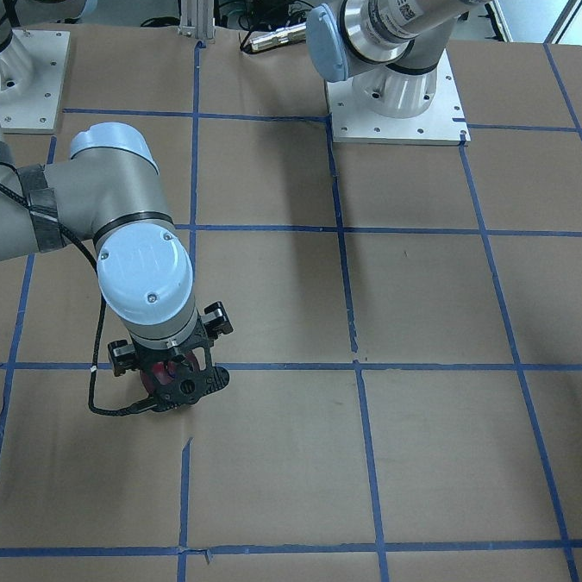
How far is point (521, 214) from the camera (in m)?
1.013
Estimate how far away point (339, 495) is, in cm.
77.4
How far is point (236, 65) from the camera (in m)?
1.160
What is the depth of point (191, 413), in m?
0.817
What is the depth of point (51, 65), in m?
1.120
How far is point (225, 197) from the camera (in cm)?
100.1
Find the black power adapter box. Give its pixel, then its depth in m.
(266, 3), 2.239 m
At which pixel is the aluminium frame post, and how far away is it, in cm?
(197, 10), 114.5 cm
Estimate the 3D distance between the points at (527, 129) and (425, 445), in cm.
64.6
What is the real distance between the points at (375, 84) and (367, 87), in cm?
2.2
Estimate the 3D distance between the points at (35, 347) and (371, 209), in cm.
57.2
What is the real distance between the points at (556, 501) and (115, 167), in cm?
69.8
